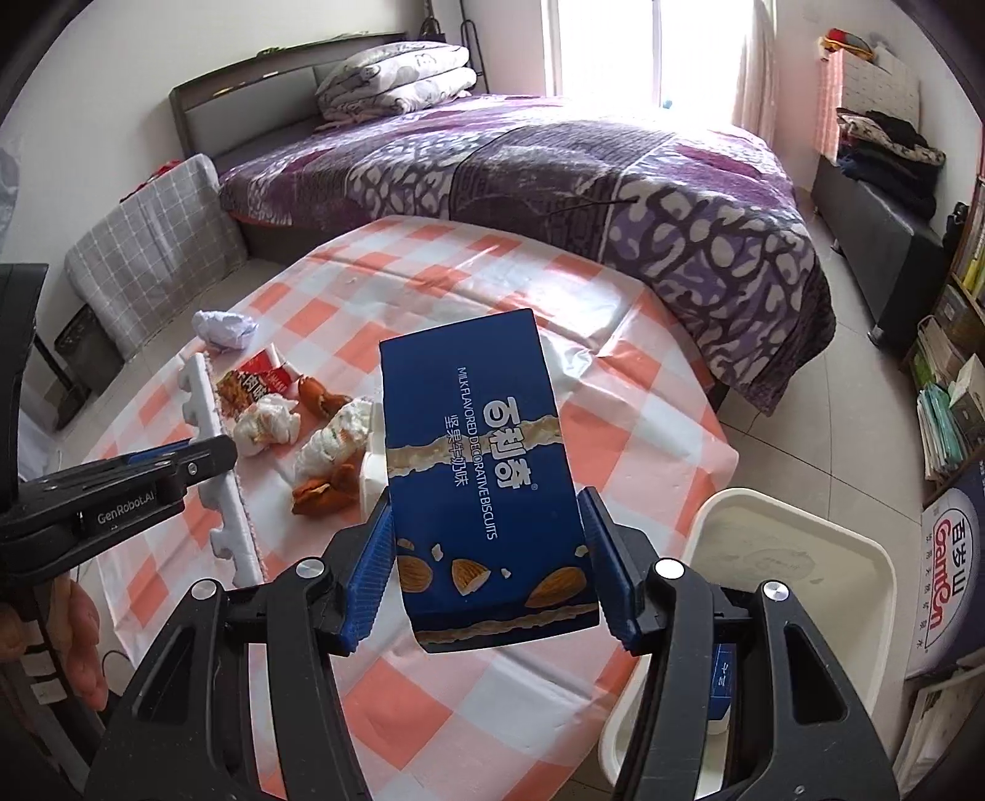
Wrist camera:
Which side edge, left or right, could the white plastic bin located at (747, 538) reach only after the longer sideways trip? left
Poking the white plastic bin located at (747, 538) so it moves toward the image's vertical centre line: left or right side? right
